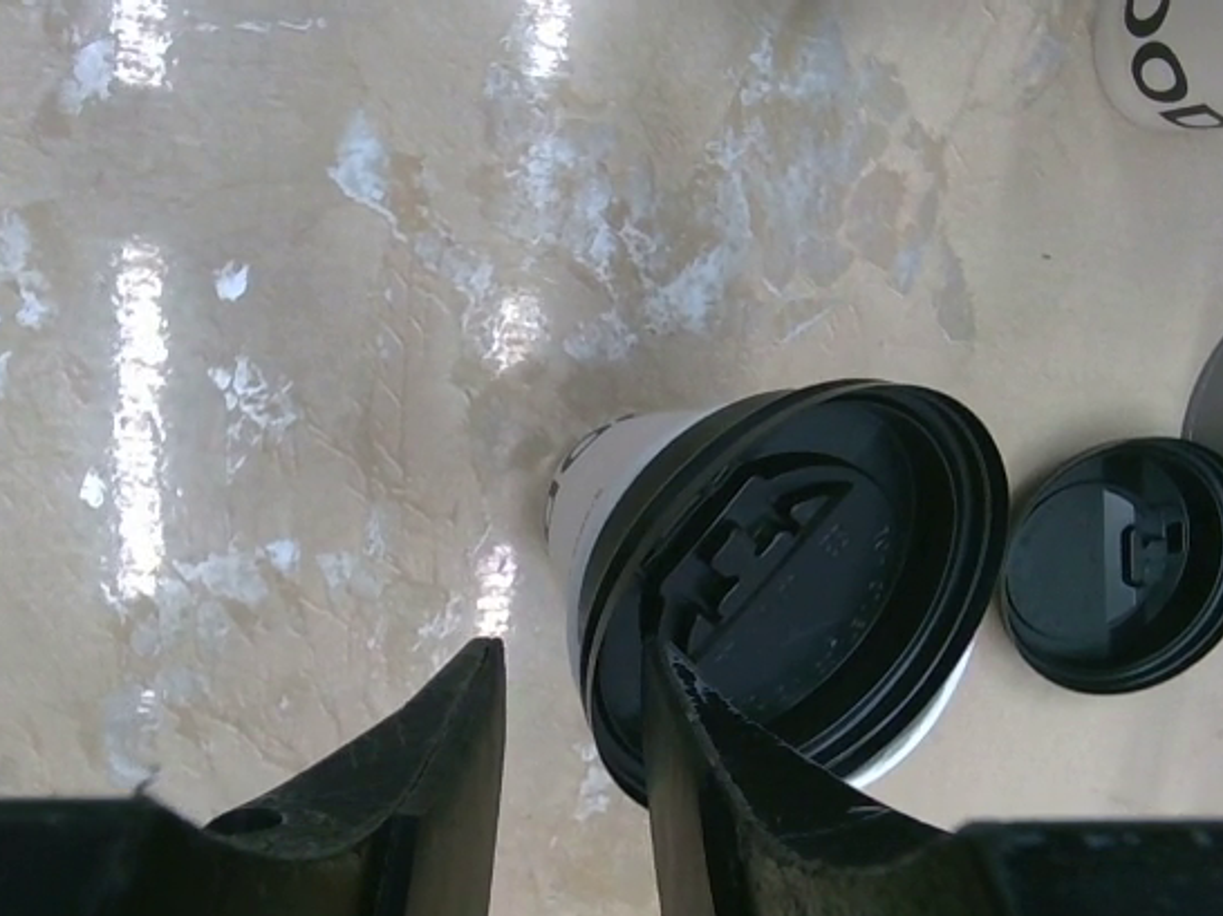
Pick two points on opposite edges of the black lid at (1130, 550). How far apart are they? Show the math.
Real size ~ 8.9 cm
Opposite edges: (1130, 442), (1130, 690)
Apparent size = 690 - 442 = 248 px
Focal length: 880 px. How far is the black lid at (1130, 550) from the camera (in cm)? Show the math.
Distance = focal length * real size / apparent size = 880 * 8.9 / 248 = 31.6 cm
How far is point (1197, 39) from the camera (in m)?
0.241
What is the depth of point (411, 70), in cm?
23.7
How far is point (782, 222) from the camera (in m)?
0.267
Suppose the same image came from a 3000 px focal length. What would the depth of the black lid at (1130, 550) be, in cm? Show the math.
Distance = focal length * real size / apparent size = 3000 * 8.9 / 248 = 107.7 cm
